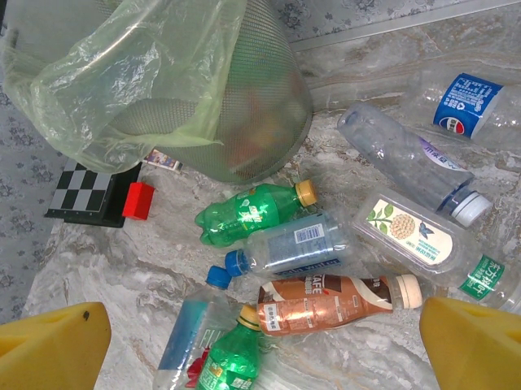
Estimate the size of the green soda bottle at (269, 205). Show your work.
Real size ≈ 15.1 cm
Edges: (204, 231), (314, 188)
Size in the image = sqrt((314 - 204)^2 + (231 - 188)^2) = 118 px
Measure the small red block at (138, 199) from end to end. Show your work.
Real size ≈ 6.3 cm
Edges: (134, 219), (143, 182)
Size in the image = sqrt((143 - 134)^2 + (219 - 182)^2) = 38 px
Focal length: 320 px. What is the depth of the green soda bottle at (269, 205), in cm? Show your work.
Distance = focal length * real size / size in the image = 320 * 15.1 / 118 = 40.9 cm
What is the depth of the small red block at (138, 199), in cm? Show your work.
Distance = focal length * real size / size in the image = 320 * 6.3 / 38 = 53.1 cm
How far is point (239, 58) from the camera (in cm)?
28.9
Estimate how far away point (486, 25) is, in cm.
39.4
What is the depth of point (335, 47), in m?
0.489
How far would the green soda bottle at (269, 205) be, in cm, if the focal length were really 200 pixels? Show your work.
Distance = focal length * real size / size in the image = 200 * 15.1 / 118 = 25.6 cm
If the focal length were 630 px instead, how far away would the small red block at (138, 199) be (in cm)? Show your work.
Distance = focal length * real size / size in the image = 630 * 6.3 / 38 = 104.4 cm
